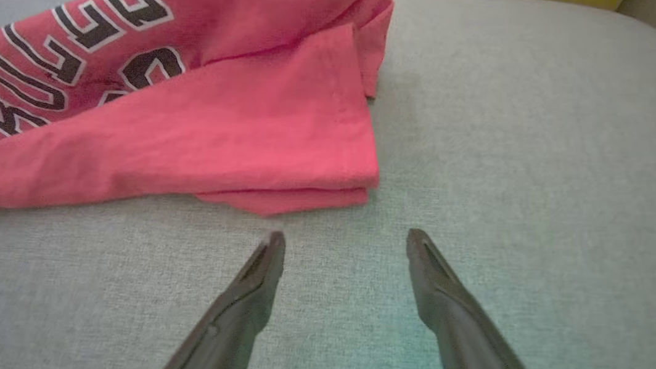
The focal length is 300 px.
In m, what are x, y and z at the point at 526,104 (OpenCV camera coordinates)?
(0.142, -0.057, 0.216)

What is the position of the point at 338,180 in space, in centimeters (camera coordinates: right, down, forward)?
(0.5, -0.2, 14.6)

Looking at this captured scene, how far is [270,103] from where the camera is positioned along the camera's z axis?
16.7cm

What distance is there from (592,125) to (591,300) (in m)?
0.132

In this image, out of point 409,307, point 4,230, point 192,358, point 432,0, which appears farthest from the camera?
point 432,0

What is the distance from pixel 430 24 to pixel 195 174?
9.65 inches

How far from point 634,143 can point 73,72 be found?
14.03 inches

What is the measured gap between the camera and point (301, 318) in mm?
136

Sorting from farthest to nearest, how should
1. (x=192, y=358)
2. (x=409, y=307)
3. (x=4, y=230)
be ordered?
1. (x=4, y=230)
2. (x=409, y=307)
3. (x=192, y=358)

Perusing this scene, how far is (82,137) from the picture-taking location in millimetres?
158

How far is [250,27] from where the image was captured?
0.540 feet

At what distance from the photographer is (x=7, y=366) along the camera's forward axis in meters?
0.129

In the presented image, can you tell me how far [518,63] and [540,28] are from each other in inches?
3.16

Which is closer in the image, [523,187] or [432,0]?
[523,187]

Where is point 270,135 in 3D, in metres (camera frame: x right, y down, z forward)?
(-0.029, -0.024, 0.159)

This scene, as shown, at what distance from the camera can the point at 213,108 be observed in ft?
0.550

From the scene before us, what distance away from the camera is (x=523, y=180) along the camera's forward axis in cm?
17.6

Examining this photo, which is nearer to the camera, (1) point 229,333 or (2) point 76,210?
(1) point 229,333

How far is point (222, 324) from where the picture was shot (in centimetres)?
6.9

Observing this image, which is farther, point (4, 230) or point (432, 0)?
point (432, 0)

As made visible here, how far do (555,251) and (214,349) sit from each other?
0.169 metres

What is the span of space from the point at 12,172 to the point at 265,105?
0.453 feet

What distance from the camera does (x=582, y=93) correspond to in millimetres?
227
